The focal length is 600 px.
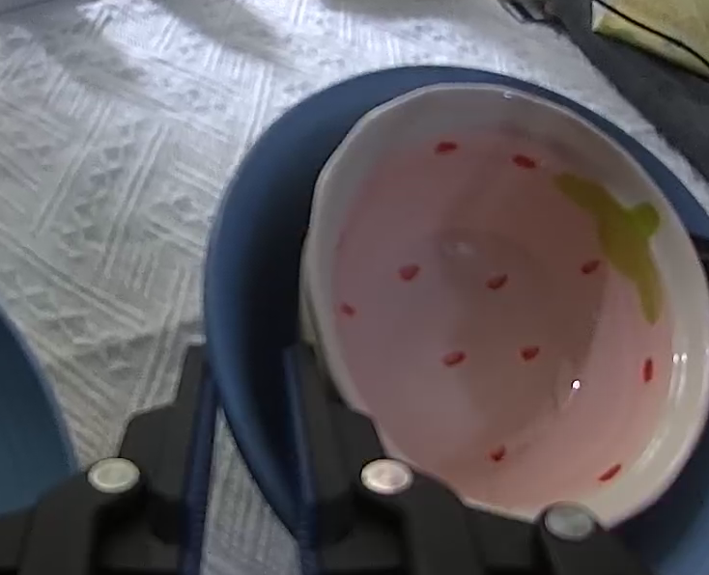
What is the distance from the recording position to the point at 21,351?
0.471 ft

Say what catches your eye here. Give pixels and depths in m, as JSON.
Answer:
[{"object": "strawberry bowl", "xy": [506, 309], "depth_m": 0.190}, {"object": "tabletop", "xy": [81, 135], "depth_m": 0.251}]

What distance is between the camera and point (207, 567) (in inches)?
6.72

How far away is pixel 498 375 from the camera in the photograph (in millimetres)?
183

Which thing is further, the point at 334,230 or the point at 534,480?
the point at 534,480

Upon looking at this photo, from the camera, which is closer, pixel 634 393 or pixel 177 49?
pixel 634 393

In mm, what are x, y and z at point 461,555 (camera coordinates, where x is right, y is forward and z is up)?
(15, 69, -34)

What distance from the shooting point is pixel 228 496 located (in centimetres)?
18.5

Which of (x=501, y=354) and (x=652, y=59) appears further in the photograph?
(x=652, y=59)

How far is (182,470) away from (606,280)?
0.488 ft

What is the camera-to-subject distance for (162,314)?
0.214 m

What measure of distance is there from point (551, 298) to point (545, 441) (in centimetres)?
4.7

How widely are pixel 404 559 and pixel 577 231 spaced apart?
139 millimetres

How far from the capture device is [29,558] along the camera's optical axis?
0.194 feet

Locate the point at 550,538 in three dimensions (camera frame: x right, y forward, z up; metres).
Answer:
(0.028, 0.073, -0.035)

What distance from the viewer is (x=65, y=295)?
206mm

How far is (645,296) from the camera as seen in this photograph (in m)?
0.171

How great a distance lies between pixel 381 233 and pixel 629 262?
0.082 meters
